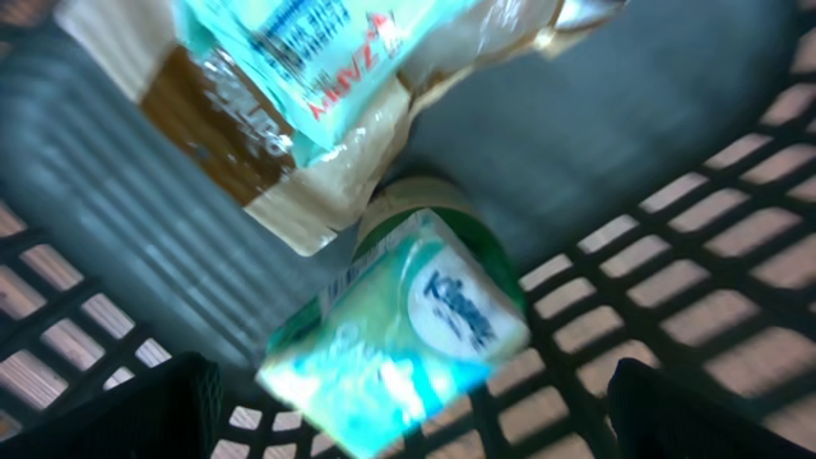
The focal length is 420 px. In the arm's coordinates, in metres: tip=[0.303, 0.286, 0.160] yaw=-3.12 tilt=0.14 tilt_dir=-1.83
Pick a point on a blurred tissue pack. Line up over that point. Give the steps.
Blurred tissue pack: pixel (408, 324)
Where the gripper would land: (403, 320)
Offset right in the picture: about 0.002 m
Offset up in the picture: about -0.001 m
Picture right, in the arm's axes = (cos(yaw), sin(yaw)) = (cos(-3.12), sin(-3.12)) = (-1.000, -0.022)
Picture up, in the arm's axes = (-sin(yaw), cos(yaw)) = (0.022, -1.000)
Move = offset right * picture right + offset up * picture up = 0.002 * (-1.000, -0.022) + (-0.001) * (0.022, -1.000) = (-0.002, 0.001) m
Goal = tip + move = (0.303, 0.286) + (-0.002, 0.001) = (0.301, 0.287) m
Length of the move = sqrt((-0.002)^2 + 0.001^2) = 0.002 m
Lined up before moving (within 0.02 m)? 0.002 < 0.02, so yes
